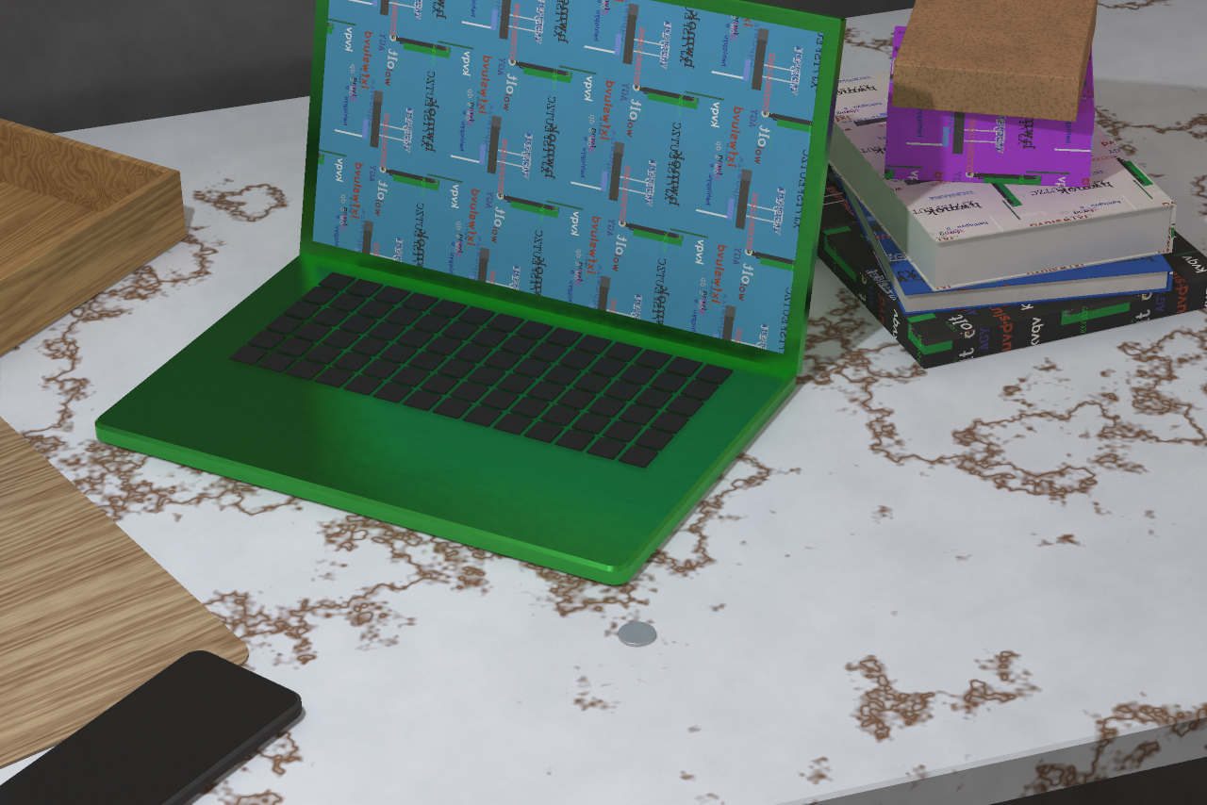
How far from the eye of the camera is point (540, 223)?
1654mm

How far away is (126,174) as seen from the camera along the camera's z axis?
1769 millimetres

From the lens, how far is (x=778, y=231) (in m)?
1.588

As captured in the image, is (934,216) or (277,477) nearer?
(277,477)

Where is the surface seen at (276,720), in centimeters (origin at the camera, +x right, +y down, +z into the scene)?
(-15.3, 14.9, 134.6)

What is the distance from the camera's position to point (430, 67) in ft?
5.450

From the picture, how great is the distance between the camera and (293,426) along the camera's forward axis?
5.131ft

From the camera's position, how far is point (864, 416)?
158.6 cm

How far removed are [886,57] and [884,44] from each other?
0.020 meters

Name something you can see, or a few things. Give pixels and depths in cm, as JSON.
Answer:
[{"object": "box", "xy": [996, 57], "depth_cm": 164.6}, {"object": "laptop", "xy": [524, 273], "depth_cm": 166.7}]

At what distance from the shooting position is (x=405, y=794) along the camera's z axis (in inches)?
51.71

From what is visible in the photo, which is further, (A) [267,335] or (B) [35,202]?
(B) [35,202]

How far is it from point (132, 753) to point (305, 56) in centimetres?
75.4

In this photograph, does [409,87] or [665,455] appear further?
[409,87]

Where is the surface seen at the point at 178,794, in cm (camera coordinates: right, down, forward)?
(-19.3, 17.8, 130.1)

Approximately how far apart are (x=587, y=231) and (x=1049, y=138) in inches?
10.71

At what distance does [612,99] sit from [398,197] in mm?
157

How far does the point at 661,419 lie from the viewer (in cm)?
156.2
